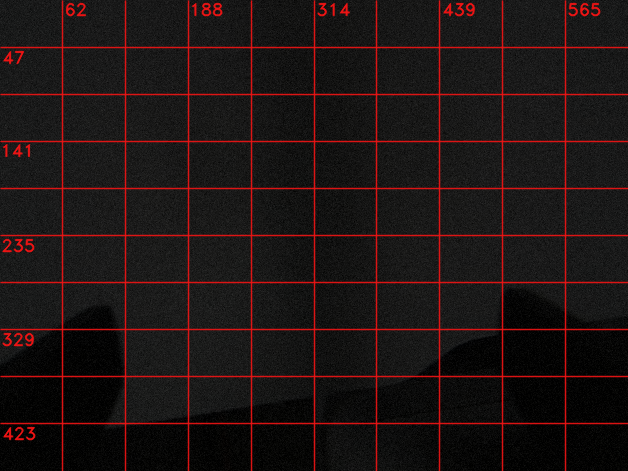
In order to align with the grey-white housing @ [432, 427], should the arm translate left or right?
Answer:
Right
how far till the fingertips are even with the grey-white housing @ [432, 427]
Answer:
158 mm
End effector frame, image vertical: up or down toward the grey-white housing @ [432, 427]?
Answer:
Down
